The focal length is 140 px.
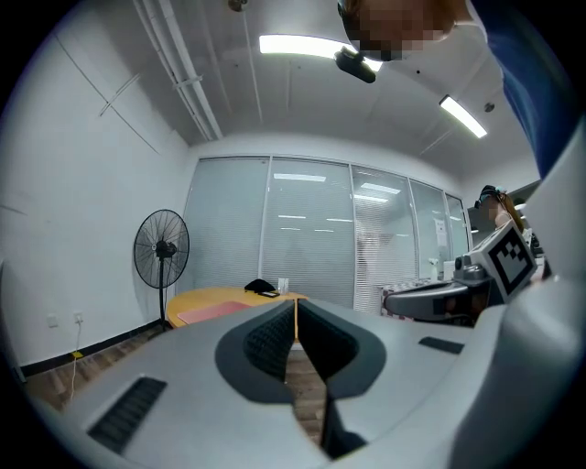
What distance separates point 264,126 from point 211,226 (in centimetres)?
166.3

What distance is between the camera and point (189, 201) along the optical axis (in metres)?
1.514

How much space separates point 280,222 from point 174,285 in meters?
1.522

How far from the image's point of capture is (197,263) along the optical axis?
1394mm

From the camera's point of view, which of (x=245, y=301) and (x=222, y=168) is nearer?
(x=245, y=301)

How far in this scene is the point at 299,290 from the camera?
55.89 inches

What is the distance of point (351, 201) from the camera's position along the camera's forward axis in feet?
5.413

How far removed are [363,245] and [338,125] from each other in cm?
196.8

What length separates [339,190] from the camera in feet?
5.462

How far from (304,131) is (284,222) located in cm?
146.9

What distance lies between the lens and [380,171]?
1784 millimetres

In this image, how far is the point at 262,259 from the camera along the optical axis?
145.6cm

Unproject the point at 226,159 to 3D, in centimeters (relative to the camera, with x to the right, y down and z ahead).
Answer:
(-91.9, -101.5, 165.5)

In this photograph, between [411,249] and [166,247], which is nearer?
[166,247]

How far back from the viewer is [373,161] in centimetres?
180.5

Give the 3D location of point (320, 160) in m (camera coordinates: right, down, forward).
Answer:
(0.367, -0.986, 1.718)

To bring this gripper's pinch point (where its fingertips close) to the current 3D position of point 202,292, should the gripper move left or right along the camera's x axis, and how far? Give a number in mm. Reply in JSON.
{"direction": "left", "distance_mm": 692}

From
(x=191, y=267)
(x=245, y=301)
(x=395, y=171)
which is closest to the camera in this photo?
(x=245, y=301)

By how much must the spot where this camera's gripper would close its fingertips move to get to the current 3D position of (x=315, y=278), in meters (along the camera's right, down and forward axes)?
(0.229, 0.441, 1.343)

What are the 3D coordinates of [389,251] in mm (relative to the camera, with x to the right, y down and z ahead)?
(1237, 229, 1567)

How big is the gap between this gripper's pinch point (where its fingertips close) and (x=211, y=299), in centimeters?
92.6

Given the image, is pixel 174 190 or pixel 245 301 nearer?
pixel 245 301

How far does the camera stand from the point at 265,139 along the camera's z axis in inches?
68.48

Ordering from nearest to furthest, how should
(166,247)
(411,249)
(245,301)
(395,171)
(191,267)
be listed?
(245,301), (166,247), (191,267), (411,249), (395,171)

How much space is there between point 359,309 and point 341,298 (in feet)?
0.926

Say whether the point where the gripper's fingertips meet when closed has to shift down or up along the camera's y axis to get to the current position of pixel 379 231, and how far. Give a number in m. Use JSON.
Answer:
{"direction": "up", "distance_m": 0.084}

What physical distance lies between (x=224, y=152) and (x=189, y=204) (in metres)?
0.870
